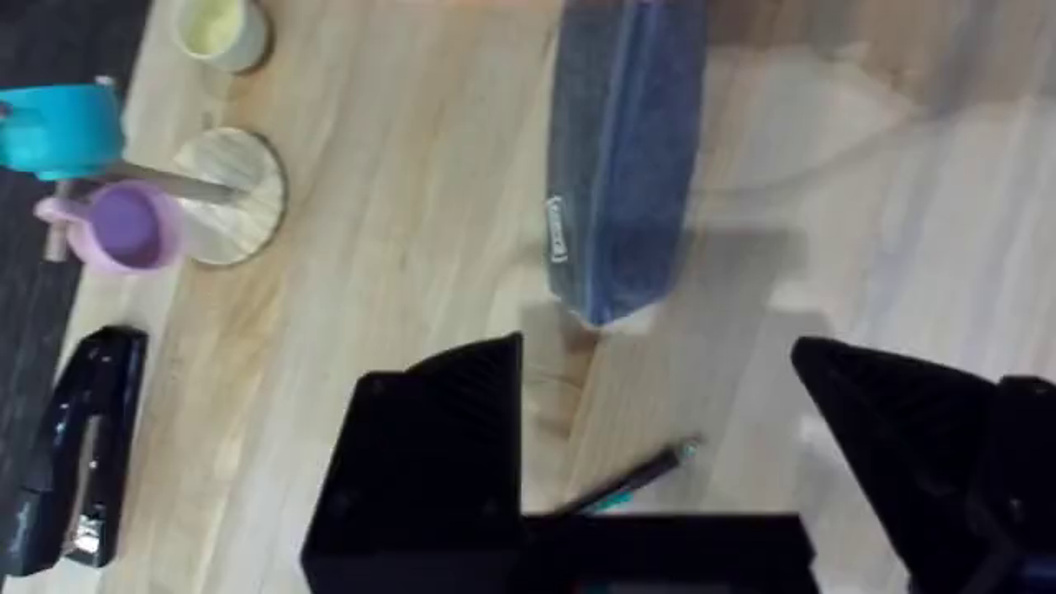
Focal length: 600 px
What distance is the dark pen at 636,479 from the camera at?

Close to 37.8 centimeters.

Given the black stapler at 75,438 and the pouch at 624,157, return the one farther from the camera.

Probably the black stapler.

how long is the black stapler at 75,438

17.0 centimeters end to end.

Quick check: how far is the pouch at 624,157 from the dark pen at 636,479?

Somewhere around 20.1 centimeters.

